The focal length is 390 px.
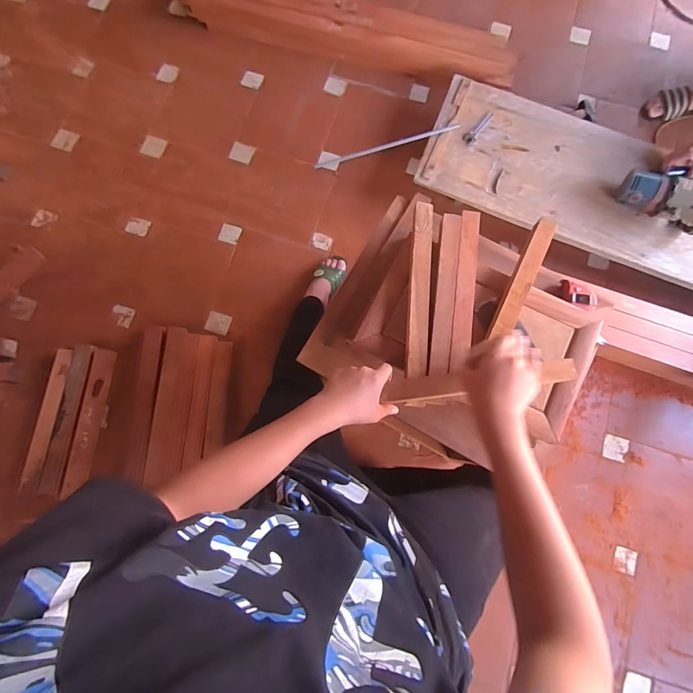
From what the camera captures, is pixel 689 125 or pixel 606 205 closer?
pixel 606 205

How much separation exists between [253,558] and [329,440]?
0.37 meters

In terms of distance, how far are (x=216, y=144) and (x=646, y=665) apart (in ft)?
6.84

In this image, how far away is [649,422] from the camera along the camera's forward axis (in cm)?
119.7

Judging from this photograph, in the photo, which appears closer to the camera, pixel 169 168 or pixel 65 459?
pixel 65 459

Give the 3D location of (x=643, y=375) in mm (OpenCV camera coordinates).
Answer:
(918, 89, 1208)

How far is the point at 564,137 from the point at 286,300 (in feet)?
3.43

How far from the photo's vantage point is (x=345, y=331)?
731 millimetres

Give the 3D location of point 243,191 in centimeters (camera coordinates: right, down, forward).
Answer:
(-35.8, -53.8, 135.5)

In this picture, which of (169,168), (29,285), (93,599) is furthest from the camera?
(169,168)

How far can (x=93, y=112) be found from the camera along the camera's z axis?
1.43 meters

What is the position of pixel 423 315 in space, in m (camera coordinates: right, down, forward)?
(0.127, -0.051, 0.649)

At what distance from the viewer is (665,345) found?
3.741 feet

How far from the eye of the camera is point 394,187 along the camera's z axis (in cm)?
134.4

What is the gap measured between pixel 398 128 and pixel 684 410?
4.301 feet

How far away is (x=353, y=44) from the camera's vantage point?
1.43 m

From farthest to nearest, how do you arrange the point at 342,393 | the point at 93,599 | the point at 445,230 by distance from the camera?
the point at 445,230 → the point at 342,393 → the point at 93,599

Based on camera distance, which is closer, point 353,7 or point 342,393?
point 342,393

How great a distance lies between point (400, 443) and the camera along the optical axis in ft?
3.83

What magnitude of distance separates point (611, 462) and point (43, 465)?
1.67m

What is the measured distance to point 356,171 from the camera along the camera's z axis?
136.0cm

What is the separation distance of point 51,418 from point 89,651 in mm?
1198

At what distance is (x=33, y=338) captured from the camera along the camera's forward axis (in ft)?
4.02
